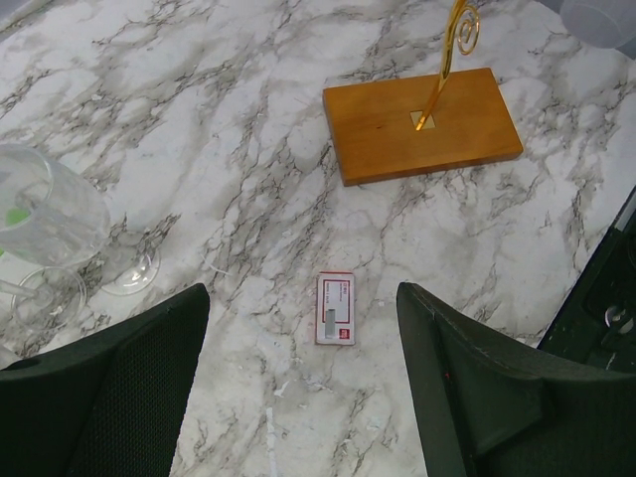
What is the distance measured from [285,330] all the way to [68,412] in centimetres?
32.6

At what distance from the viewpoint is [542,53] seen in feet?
1.689

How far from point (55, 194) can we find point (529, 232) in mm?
442

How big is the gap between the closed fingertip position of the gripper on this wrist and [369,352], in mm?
256

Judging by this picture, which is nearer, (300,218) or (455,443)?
(455,443)

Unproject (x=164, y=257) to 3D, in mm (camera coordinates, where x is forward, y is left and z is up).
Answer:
(400, 162, -15)

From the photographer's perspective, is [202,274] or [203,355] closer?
[203,355]

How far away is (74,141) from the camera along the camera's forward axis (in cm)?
43.4

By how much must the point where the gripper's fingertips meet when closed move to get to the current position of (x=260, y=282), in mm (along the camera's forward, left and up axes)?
(249, 55, -21)

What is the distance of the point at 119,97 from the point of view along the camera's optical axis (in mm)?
455

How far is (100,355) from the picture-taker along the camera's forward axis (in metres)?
0.079

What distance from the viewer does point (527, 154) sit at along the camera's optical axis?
465 mm

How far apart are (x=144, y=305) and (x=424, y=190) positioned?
322mm

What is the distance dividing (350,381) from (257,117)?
1.016 feet

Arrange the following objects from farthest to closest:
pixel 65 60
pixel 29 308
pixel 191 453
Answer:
1. pixel 65 60
2. pixel 29 308
3. pixel 191 453

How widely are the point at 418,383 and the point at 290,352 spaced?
274 millimetres

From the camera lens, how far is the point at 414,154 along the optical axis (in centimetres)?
43.3

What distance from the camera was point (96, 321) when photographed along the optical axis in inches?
14.84

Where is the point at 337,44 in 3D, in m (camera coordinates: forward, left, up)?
(0.498, -0.020, 0.256)

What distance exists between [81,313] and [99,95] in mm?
256

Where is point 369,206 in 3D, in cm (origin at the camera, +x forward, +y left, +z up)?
(43.2, -5.3, 4.2)

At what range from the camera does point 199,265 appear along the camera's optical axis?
0.400 m

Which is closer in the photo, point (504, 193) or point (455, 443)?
point (455, 443)

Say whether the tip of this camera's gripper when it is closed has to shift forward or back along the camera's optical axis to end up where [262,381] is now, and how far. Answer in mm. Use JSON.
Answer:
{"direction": "forward", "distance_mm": 221}

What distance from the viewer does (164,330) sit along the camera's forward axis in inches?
4.14

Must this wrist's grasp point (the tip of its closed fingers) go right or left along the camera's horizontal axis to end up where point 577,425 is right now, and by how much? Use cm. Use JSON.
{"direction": "right", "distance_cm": 4.2}

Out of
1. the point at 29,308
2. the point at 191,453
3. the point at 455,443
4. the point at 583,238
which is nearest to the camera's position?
the point at 455,443
